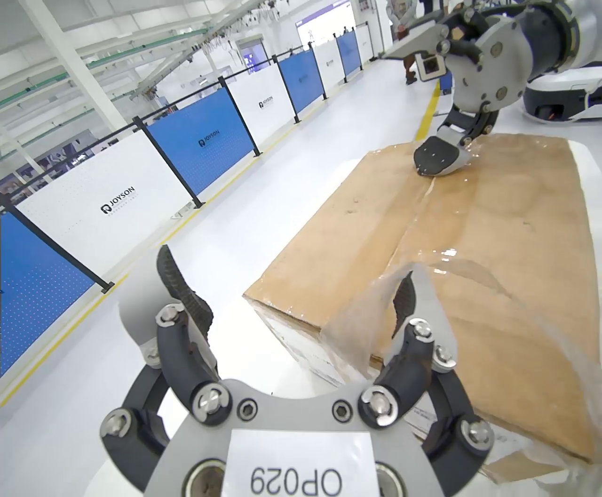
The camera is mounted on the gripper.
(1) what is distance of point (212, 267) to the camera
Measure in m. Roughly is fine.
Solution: 1.8 meters
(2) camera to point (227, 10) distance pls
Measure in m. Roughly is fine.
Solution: 6.1 meters
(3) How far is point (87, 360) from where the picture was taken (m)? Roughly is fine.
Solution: 1.5 meters
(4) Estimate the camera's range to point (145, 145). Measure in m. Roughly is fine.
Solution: 2.4 meters
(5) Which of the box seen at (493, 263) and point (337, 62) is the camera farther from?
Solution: point (337, 62)
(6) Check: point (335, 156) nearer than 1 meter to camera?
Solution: nope
